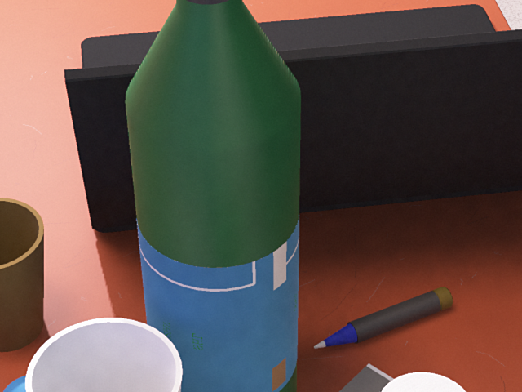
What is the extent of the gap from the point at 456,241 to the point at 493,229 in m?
0.031

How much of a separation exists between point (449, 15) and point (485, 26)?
3.3cm

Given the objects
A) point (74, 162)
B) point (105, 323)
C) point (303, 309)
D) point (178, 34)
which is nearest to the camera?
point (178, 34)

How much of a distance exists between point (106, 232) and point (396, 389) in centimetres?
52.3

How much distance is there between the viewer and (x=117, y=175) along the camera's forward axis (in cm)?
81.7

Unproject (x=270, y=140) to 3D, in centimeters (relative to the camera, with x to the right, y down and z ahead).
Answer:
(0.5, -2.7, 60.9)

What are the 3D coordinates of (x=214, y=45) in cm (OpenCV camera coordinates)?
(-2.1, -7.0, 58.8)

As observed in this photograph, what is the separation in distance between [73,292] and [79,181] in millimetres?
117

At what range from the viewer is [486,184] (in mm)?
914

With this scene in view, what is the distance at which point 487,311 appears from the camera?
0.839m

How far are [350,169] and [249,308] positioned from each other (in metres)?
0.209

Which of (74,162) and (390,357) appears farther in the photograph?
(74,162)

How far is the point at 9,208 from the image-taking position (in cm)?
80.4

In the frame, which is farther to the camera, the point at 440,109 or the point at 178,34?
the point at 440,109

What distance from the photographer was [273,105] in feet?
1.993

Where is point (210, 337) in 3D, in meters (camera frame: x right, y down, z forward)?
(-0.028, 0.077, 0.685)

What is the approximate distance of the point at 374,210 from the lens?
91.6cm

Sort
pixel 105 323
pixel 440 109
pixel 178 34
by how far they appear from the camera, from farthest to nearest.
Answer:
pixel 440 109, pixel 105 323, pixel 178 34

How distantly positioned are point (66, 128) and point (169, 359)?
0.365 metres

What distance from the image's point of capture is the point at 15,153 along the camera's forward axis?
3.181 feet

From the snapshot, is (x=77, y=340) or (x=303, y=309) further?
(x=303, y=309)

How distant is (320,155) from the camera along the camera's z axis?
0.829m

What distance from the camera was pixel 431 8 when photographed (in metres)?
1.096
